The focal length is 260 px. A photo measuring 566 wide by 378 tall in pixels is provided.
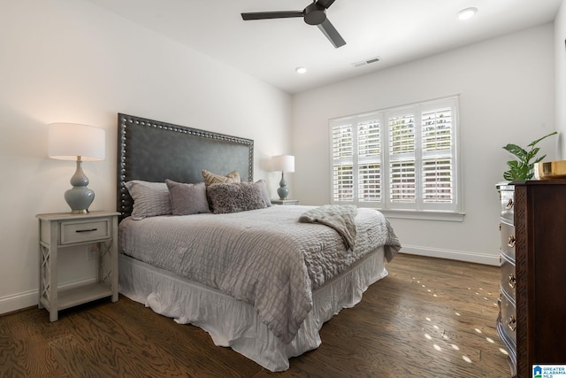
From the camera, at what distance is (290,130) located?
16.9ft

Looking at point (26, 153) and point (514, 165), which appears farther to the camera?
point (514, 165)

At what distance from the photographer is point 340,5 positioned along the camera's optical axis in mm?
2564

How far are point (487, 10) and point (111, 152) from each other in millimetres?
4174

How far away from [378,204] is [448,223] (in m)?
0.96

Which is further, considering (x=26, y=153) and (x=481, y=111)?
(x=481, y=111)

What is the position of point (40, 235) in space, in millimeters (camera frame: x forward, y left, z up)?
(2164, 2046, -388)

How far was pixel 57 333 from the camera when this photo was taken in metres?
1.75

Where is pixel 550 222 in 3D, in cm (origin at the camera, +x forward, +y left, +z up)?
(108, -113, -14)

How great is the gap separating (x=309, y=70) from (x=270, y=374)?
13.0ft

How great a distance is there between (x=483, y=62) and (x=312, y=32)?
7.29ft

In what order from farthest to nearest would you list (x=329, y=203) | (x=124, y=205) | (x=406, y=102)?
(x=329, y=203)
(x=406, y=102)
(x=124, y=205)

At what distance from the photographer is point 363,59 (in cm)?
372

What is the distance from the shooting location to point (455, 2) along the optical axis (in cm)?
254

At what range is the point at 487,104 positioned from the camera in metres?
3.24

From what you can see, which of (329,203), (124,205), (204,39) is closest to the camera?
(124,205)

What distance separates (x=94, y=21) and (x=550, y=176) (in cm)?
372

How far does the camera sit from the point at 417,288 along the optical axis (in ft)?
8.34

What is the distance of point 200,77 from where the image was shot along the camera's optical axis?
11.4 ft

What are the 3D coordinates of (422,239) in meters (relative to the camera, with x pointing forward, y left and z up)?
(3.71, -2.02, -0.73)

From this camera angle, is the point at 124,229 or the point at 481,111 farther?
the point at 481,111

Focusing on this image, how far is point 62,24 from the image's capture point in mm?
2322

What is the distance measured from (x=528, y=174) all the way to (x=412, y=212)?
1.36 meters
